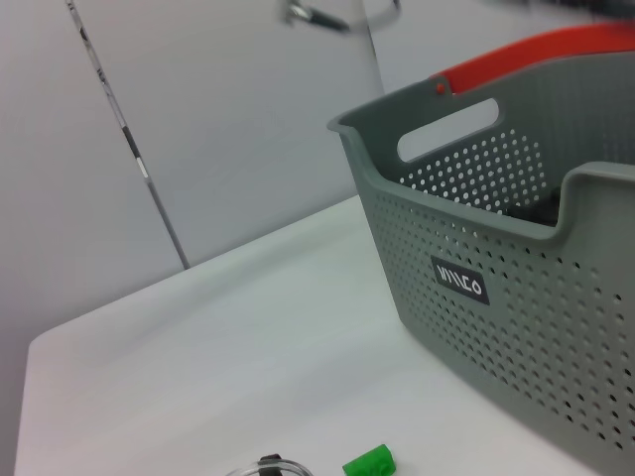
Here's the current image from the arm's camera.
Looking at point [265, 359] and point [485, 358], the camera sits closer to point [485, 358].
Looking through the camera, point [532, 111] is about 57 centimeters away.
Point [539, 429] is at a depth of 38 centimeters.
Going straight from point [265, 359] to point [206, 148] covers 39 centimeters.
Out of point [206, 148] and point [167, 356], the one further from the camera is point [206, 148].
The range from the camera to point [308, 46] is 87 centimeters.
